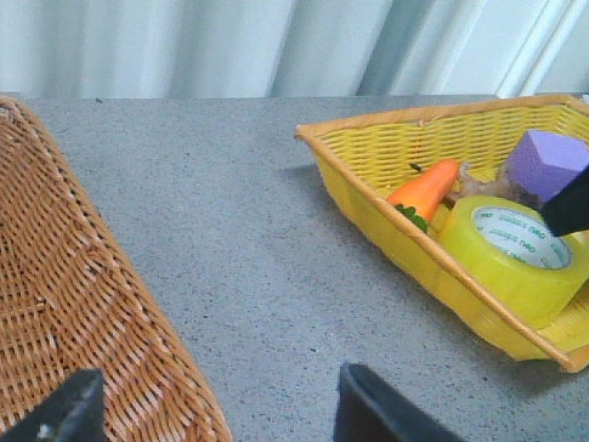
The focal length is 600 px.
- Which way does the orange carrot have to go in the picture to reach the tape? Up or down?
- Down
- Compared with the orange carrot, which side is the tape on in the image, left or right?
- Right
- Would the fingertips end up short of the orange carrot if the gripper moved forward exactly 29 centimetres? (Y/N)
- Y
